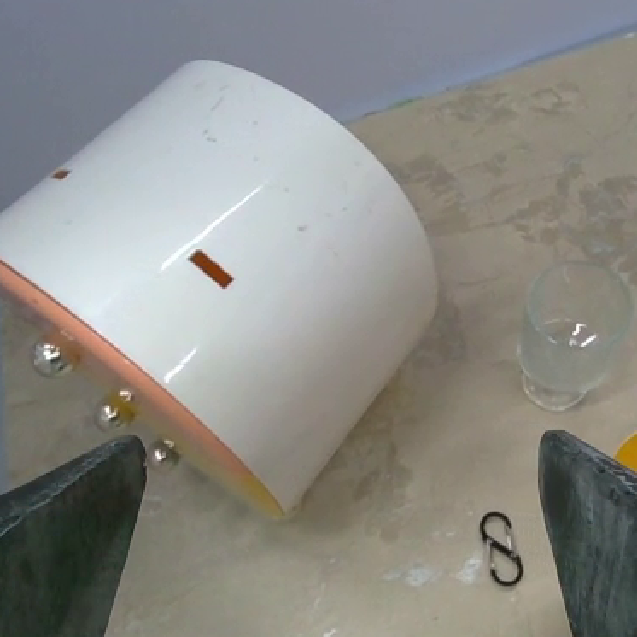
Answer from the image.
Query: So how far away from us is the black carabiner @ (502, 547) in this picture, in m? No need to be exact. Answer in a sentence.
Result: It's roughly 0.47 m from the lens.
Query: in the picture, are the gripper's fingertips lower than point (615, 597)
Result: No.
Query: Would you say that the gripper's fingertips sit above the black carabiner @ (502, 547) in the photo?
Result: Yes.
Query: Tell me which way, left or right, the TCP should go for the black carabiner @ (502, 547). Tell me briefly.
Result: Going by the photo, right.
